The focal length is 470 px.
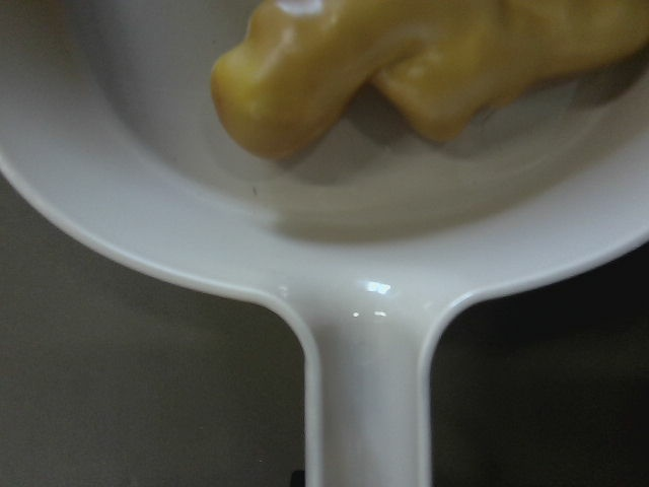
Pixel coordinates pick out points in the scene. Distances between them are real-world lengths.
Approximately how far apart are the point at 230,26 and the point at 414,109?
0.246ft

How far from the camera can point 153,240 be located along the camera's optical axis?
12.9 cm

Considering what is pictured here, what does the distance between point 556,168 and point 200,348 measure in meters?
0.145

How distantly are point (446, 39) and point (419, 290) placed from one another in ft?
0.227

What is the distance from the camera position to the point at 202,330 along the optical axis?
18.4cm

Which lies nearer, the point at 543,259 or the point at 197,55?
the point at 543,259

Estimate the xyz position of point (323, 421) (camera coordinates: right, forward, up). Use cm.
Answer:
(0.0, 11.7, -4.4)

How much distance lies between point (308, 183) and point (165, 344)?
8.5cm

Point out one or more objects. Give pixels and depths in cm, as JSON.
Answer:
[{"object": "handle", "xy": [366, 405], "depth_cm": 11.7}]

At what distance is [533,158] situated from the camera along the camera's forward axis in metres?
0.164

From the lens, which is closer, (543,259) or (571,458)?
(543,259)

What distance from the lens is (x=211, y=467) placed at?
0.193 meters

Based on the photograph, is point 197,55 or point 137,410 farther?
point 137,410

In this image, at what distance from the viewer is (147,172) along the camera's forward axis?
161 millimetres

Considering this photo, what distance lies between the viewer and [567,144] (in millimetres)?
160

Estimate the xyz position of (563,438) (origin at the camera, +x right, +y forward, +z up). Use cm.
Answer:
(9.4, 18.5, -7.6)

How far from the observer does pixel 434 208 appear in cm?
16.3

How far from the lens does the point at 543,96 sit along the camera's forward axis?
0.540ft
